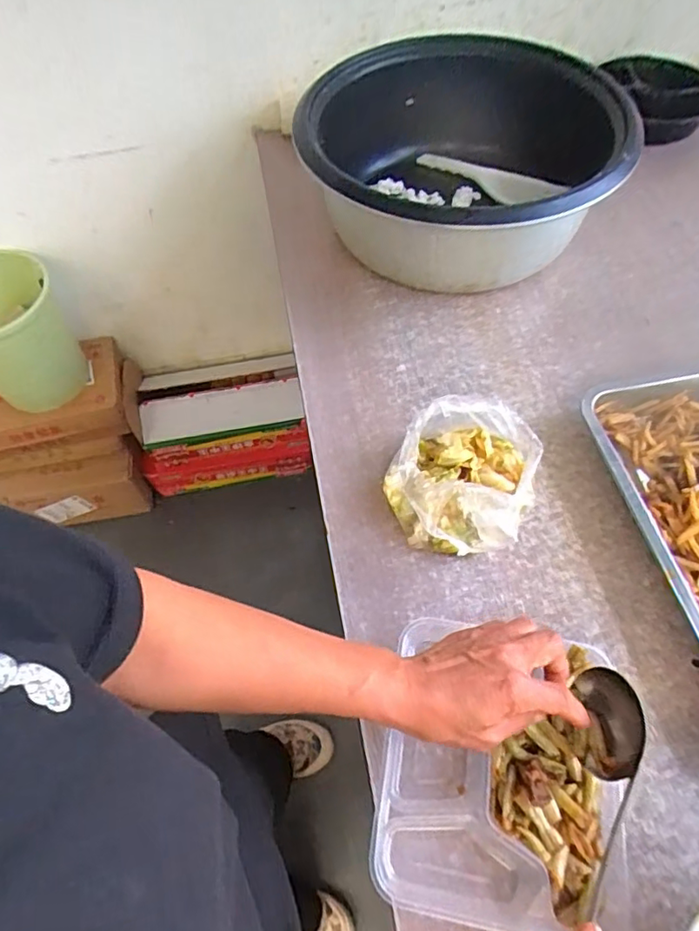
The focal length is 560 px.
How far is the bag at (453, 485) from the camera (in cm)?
57.1
